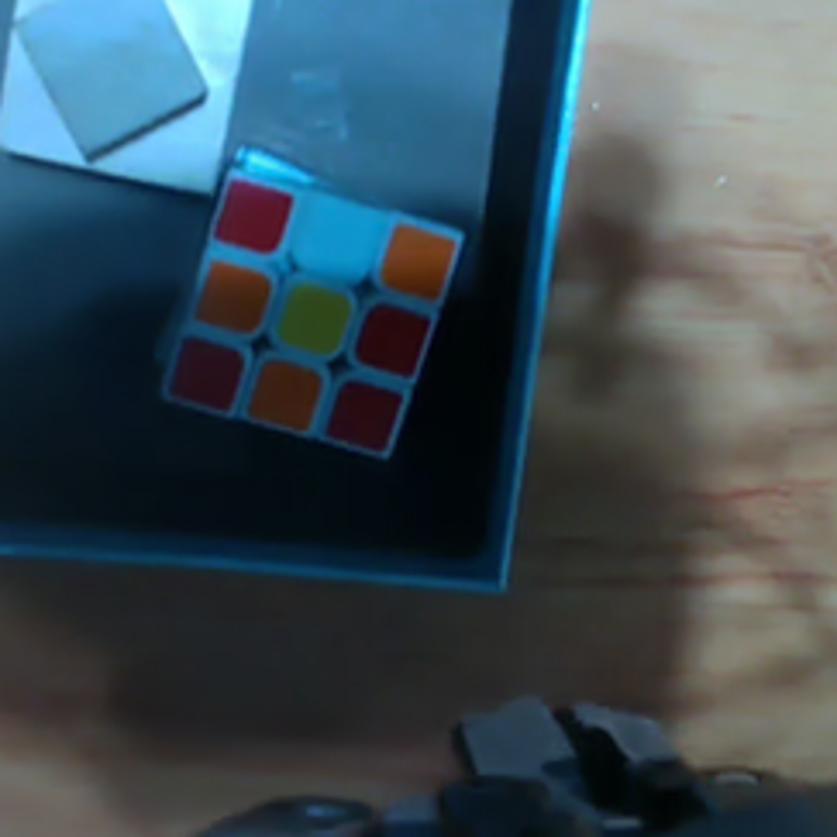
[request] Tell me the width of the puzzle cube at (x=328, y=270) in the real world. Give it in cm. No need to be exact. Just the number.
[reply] 5
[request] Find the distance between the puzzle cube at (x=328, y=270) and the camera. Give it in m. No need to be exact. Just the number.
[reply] 0.34
